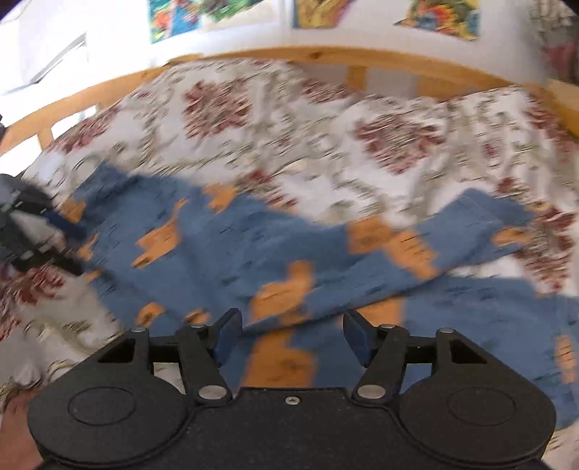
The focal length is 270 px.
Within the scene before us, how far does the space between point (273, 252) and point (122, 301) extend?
0.148 meters

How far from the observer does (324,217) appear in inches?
11.21

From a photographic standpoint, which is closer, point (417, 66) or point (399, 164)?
point (399, 164)

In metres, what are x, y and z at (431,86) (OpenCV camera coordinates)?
(0.341, -0.401, 0.516)

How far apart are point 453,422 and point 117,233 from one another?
0.334 metres

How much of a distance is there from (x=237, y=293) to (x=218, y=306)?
0.060 feet

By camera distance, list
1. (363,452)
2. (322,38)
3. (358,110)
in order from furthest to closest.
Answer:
(322,38)
(358,110)
(363,452)

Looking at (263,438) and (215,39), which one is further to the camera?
(215,39)

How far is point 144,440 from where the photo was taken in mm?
35

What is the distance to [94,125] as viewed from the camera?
35.7 cm

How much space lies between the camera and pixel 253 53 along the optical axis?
0.590 metres

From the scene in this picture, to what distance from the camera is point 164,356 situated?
78 mm

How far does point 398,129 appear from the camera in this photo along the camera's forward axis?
0.397m

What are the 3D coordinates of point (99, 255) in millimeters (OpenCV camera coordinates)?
(-214, 8, 240)

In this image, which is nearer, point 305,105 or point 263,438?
point 263,438

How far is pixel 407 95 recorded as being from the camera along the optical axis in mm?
559

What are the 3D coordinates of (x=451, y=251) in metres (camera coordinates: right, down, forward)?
(0.152, 0.003, 0.230)

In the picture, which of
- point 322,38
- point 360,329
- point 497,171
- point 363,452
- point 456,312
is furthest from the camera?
point 322,38

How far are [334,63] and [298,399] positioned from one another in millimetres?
724

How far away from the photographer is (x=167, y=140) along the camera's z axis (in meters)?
0.404

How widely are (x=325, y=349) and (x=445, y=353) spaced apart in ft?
0.359

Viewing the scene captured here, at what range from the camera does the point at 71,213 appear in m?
0.269

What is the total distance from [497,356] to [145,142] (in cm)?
52.9
